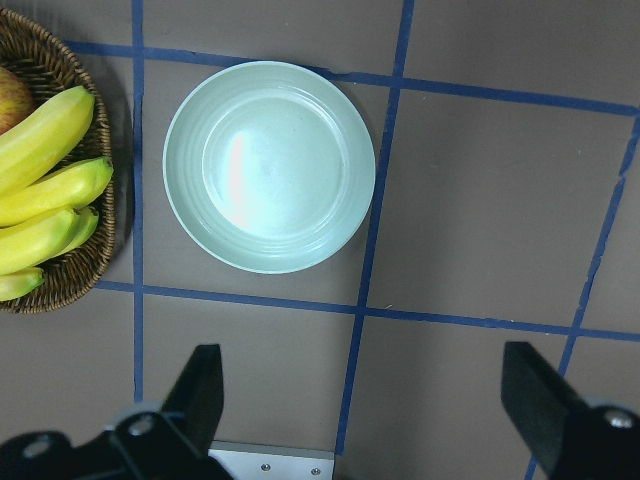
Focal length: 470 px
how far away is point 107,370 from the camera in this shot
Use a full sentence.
In camera coordinates, point 107,370 has a depth of 20.8 in.
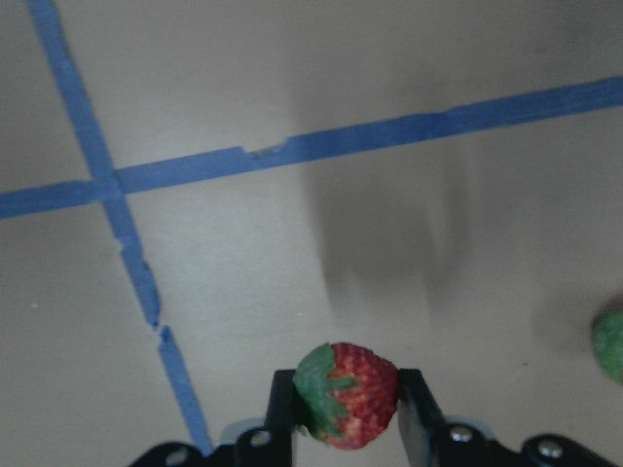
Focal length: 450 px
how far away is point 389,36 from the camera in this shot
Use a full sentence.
In camera coordinates, point 389,36 has a depth of 5.9 in.
